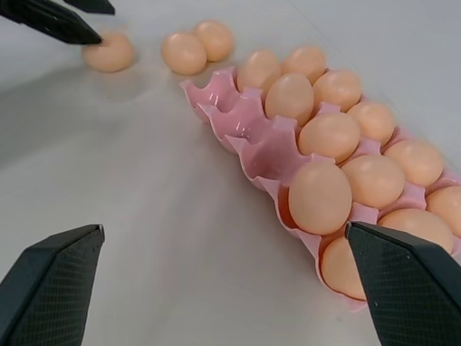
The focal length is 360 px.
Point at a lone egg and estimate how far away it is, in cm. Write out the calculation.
Pixel: (109, 52)
Opposite edges: (89, 66), (130, 41)
Span in pixels = √((130 - 89)² + (66 - 41)²) = 48 px
Real span ≈ 4.9 cm
Depth = focal length × real span / span in pixels = 360 × 4.9 / 48 = 36.8 cm
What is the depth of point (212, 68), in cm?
37.5
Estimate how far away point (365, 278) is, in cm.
9.5
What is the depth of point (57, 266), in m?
0.071
